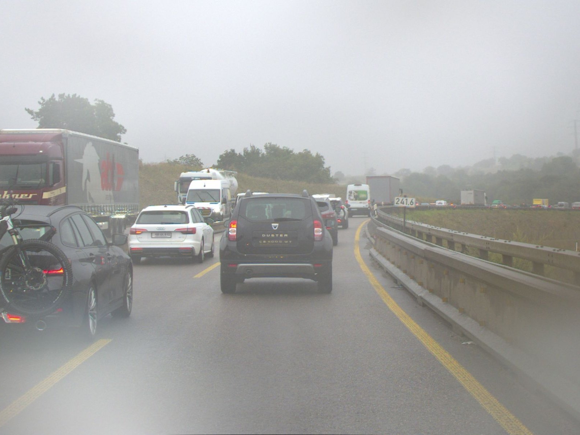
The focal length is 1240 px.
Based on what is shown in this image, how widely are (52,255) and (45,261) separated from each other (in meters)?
0.13

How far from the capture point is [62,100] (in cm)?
1116

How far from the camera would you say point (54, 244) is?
36.7 feet

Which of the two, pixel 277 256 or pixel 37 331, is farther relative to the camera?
pixel 277 256

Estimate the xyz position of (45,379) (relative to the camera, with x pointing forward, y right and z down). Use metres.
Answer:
(10.94, -2.16, 1.42)

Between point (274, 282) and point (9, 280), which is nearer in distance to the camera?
point (9, 280)

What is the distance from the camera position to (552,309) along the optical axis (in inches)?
362

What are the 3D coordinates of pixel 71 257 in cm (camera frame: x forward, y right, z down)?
(1121, -198, 36)

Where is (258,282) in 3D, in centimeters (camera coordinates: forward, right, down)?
(1906, -48, 99)

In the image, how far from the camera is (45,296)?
11.3 m

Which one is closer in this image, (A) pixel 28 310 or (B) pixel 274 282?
(A) pixel 28 310

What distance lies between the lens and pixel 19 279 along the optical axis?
11.1m

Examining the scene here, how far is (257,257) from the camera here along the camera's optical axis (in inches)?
753

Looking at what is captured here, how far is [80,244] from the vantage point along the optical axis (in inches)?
444

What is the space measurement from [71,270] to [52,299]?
1.06 feet

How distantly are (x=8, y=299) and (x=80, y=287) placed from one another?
0.66 meters

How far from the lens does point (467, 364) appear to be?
36.9 ft

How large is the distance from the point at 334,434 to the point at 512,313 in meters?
3.78

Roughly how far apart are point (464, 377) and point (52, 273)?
147 inches

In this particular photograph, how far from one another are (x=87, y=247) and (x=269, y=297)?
26.9 ft

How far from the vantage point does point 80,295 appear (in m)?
11.3
